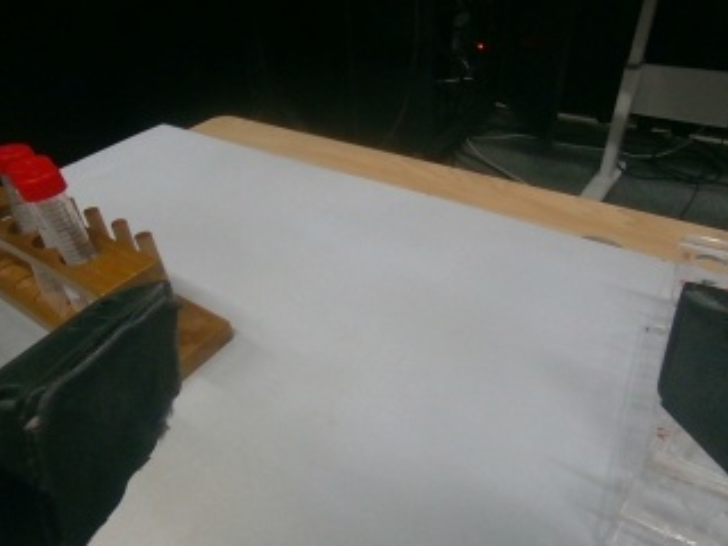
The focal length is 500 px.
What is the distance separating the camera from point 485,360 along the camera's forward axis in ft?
0.989

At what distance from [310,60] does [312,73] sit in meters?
0.042

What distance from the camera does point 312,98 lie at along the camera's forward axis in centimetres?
164.4

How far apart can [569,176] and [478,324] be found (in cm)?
159.6

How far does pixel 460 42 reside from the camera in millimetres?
1913

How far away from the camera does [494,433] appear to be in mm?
262

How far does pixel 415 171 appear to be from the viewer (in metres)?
0.543

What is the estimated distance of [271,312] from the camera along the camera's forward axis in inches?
13.77

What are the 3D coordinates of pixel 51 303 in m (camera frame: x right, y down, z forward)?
(-0.214, 0.021, 0.338)

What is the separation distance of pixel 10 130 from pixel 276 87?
0.784 metres

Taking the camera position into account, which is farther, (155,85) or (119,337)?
(155,85)

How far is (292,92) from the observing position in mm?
1654

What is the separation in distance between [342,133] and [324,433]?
1527 mm

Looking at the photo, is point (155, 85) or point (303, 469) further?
point (155, 85)

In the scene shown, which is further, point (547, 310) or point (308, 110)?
point (308, 110)

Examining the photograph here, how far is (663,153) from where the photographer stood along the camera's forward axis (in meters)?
1.772

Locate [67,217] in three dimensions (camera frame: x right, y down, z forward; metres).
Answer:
(-0.153, -0.029, 0.255)
